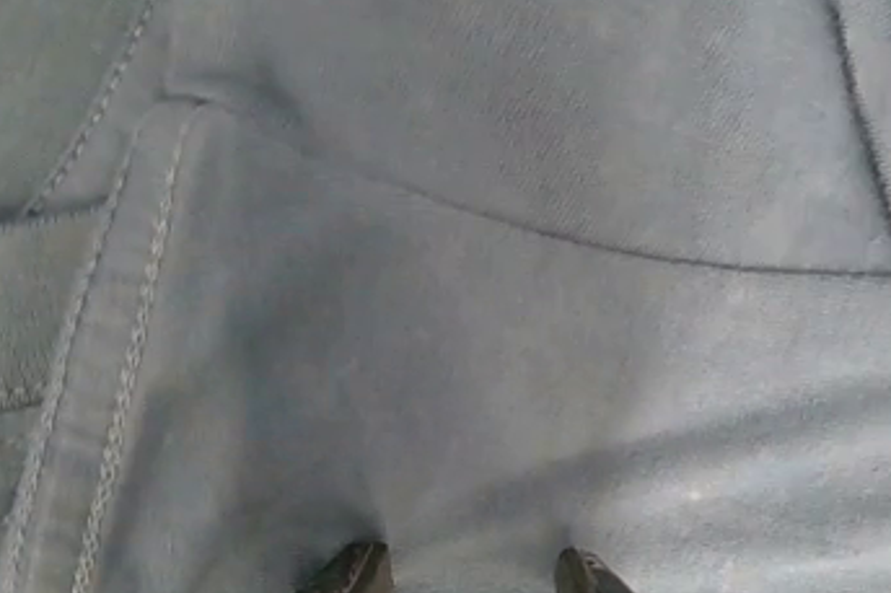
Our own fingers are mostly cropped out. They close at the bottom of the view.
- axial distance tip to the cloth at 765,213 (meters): 0.026
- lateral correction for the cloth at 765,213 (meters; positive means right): +0.039
